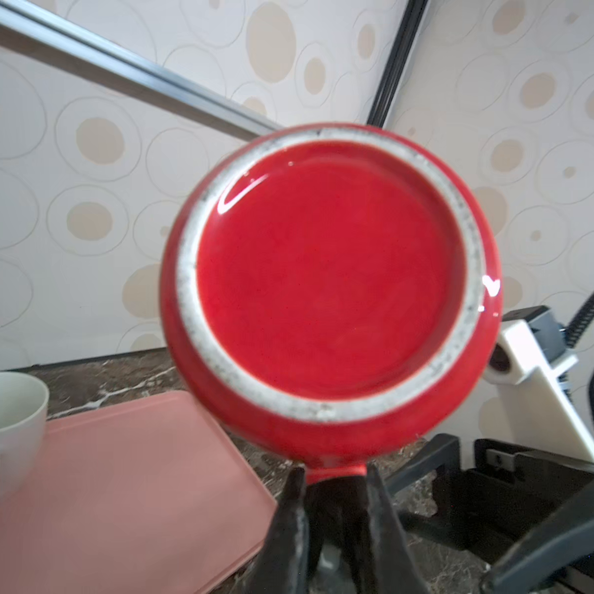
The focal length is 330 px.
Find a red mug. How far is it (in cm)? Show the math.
Pixel: (330, 267)
Edge pixels: (211, 171), (451, 411)
Span in pixels = √((451 − 211)² + (411 − 171)²) = 339 px
Physical span ≈ 7.3 cm
Distance = focal length × physical span ÷ span in pixels = 330 × 7.3 ÷ 339 = 7.1 cm
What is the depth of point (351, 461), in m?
0.065
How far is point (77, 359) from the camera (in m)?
0.565
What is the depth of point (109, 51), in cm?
40.2
